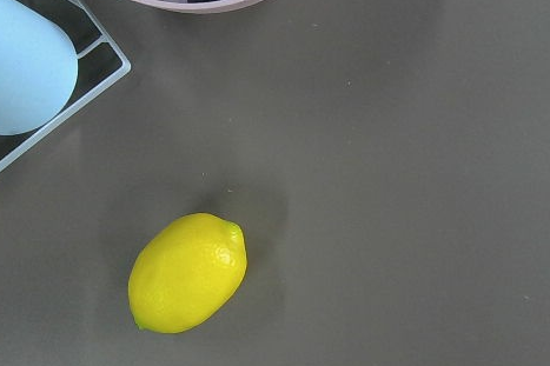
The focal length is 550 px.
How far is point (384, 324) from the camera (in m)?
0.395
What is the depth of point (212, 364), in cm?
39.5
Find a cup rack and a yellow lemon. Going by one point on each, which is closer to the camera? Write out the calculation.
Cup rack: pixel (124, 66), depth ≈ 39.2 cm
Yellow lemon: pixel (187, 272), depth ≈ 34.2 cm
Compare the depths: 34.2 < 39.2
Closer to the camera: yellow lemon
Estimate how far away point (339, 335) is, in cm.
39.5
